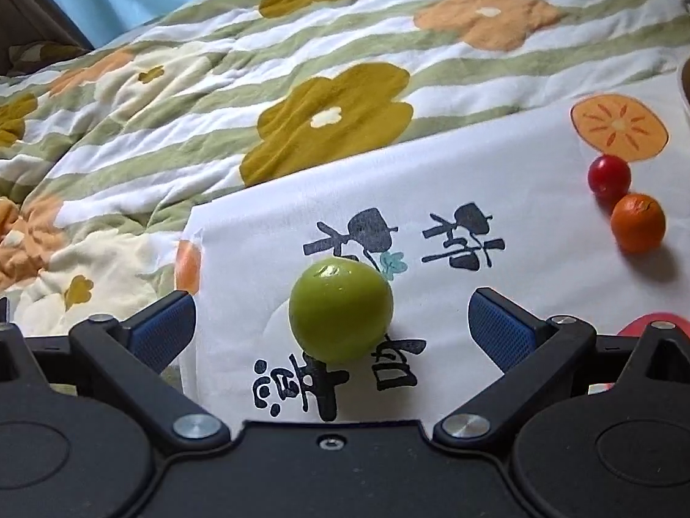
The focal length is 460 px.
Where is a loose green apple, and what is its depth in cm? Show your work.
Position in the image: (341, 311)
Endpoints: (317, 360), (360, 261)
Apparent size = √((360 - 317)² + (360 - 261)²) = 108 px
Physical size ≈ 5.5 cm
Distance = focal length · physical size / apparent size = 460 · 5.5 / 108 = 23.4 cm
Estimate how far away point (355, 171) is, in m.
0.341
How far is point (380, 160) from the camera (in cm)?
34.4
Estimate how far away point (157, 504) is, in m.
0.045
